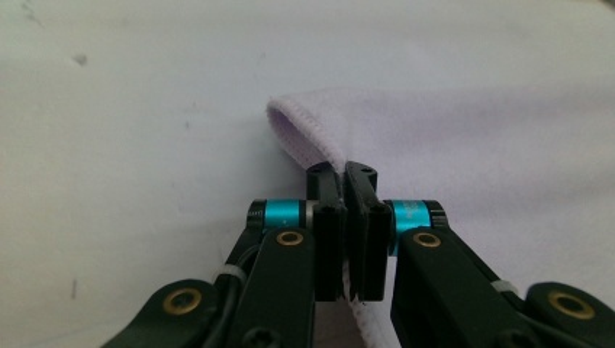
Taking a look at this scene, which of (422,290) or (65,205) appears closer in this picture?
(422,290)

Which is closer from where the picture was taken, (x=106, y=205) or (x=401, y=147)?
(x=106, y=205)

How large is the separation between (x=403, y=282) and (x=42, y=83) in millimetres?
155

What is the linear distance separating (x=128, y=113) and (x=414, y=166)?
0.426 ft

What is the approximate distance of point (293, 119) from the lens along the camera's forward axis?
120 millimetres

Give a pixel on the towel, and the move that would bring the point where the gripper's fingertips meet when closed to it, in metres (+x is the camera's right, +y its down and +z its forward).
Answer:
(470, 145), offset (0.079, -0.023, 0.057)

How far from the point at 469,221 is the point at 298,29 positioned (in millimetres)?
144

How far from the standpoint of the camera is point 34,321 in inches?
3.41

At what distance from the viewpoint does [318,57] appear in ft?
0.59

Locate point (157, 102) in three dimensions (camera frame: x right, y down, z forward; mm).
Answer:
(-66, -31, 137)

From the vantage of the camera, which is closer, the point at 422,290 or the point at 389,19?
the point at 422,290

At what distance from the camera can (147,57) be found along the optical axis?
15.0 centimetres

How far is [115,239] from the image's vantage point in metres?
0.10

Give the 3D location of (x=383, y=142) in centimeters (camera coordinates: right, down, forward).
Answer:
(3.7, -1.5, 15.5)

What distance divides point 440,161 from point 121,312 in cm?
14.7

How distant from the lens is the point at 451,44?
0.744ft

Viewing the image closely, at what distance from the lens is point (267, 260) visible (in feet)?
0.21

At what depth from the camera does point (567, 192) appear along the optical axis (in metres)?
0.17
